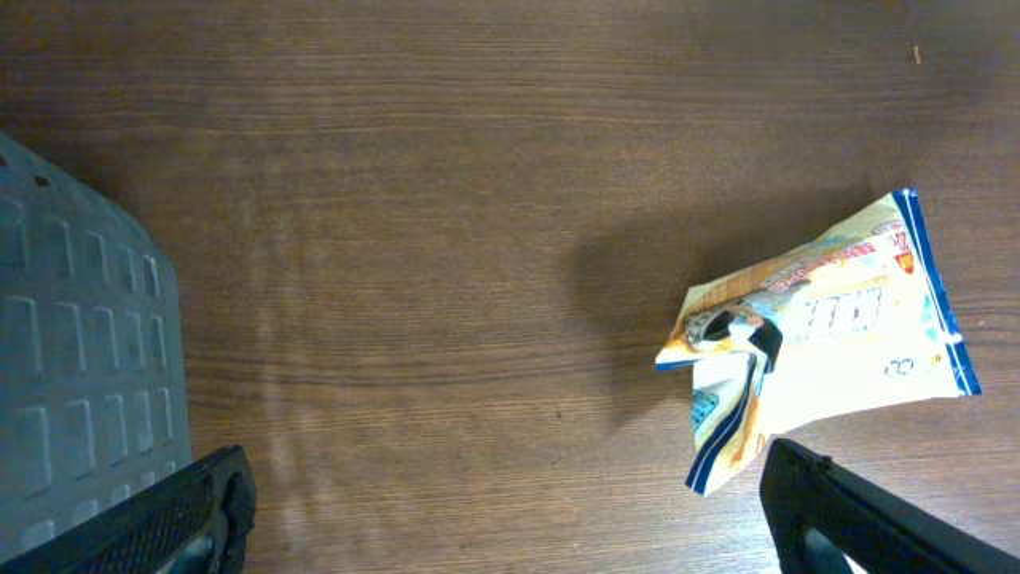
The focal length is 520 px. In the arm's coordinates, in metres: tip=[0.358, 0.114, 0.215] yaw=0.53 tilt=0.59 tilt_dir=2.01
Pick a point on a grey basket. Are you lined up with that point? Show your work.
Grey basket: at (72, 351)
Spot straight below the gripper: (485, 391)
Offset right in the picture ≈ -0.168 m
Offset up in the picture ≈ 0.021 m
Picture right, in the arm's axes = (cos(yaw), sin(yaw)) = (cos(0.53), sin(0.53)) = (0.863, 0.506)
Picture up, in the arm's axes = (-sin(yaw), cos(yaw)) = (-0.506, 0.863)
Move = offset right × picture right + offset up × picture up = -0.168 × (0.863, 0.506) + 0.021 × (-0.506, 0.863) = (-0.156, -0.067) m
New position = tip + move = (0.358, 0.114) + (-0.156, -0.067) = (0.202, 0.047) m
Length of the move = √((-0.156)² + (-0.067)²) = 0.170 m
Lined up (within 0.02 m)? 0.170 ≥ 0.02, so no
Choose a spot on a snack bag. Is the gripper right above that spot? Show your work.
Snack bag: at (821, 337)
Spot straight below the gripper: (485, 391)
Offset right in the picture ≈ 0.192 m
Offset up in the picture ≈ 0.035 m
Picture right, in the arm's axes = (cos(yaw), sin(yaw)) = (cos(0.53), sin(0.53)) = (0.863, 0.506)
Picture up, in the arm's axes = (-sin(yaw), cos(yaw)) = (-0.506, 0.863)
Move = offset right × picture right + offset up × picture up = 0.192 × (0.863, 0.506) + 0.035 × (-0.506, 0.863) = (0.148, 0.127) m
New position = tip + move = (0.358, 0.114) + (0.148, 0.127) = (0.506, 0.241) m
Length of the move = √(0.148² + 0.127²) = 0.195 m
Lined up (within 0.02 m)? 0.195 ≥ 0.02, so no
